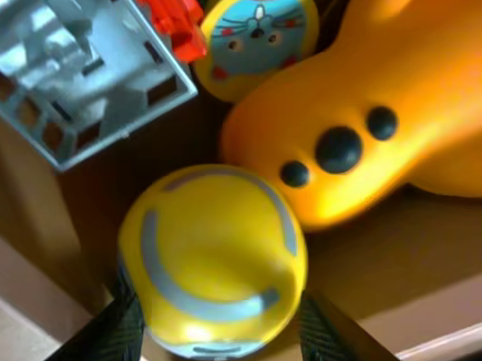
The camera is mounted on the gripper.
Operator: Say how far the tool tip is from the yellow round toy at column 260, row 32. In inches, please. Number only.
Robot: 3.4
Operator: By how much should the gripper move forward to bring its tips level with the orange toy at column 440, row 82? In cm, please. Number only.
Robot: 3.4
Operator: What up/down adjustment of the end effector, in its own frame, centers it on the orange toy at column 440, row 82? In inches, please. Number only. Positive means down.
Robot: -2.1
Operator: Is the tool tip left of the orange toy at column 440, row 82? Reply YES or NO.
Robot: YES
